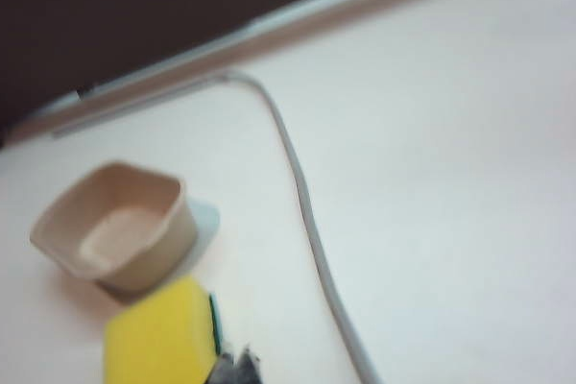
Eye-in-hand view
The forward offset of the sponge from the gripper's fingertips along the gripper's pointing direction is 4.4 in.
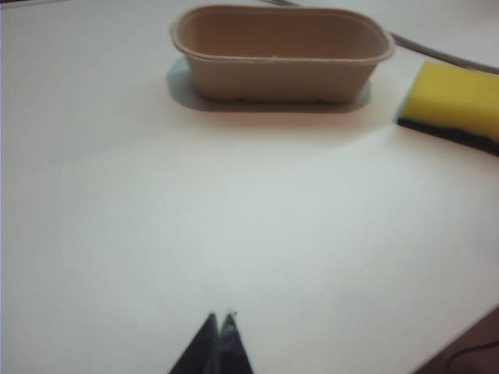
The forward offset of the sponge from the gripper's fingertips along the gripper's pointing direction is 8.0 in.
